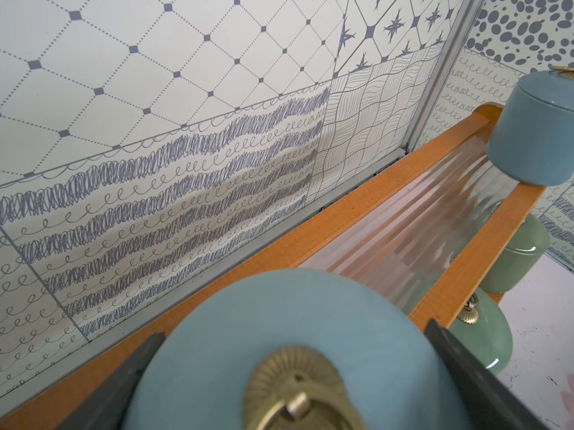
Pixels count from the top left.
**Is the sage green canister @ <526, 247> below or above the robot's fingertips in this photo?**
The sage green canister @ <526, 247> appears above the robot's fingertips in the photo.

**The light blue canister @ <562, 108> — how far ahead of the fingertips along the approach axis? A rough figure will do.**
It's 7 in.

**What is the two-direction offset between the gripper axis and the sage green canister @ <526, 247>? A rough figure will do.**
Move 9 in to the right and 4 in down.

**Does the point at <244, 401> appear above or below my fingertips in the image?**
In the image, the point at <244, 401> is below the fingertips.

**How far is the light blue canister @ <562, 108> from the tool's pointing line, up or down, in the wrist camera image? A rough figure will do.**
1 in up in the tool frame.

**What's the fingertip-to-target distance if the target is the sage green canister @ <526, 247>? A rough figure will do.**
Estimated at 13 in.

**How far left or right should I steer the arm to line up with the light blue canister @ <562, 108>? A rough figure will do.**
Estimate: 8 in to the right.

